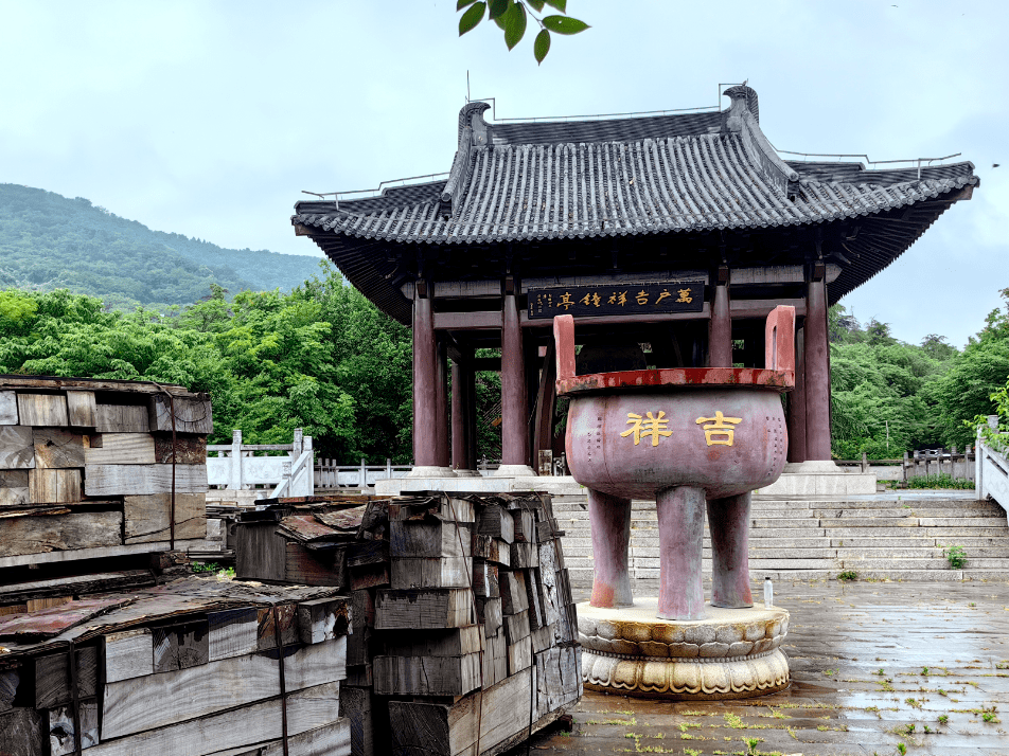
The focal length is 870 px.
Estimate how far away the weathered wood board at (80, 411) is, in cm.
319.7
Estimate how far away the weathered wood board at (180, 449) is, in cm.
356.4
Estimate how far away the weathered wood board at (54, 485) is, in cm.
312.1
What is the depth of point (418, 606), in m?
3.266
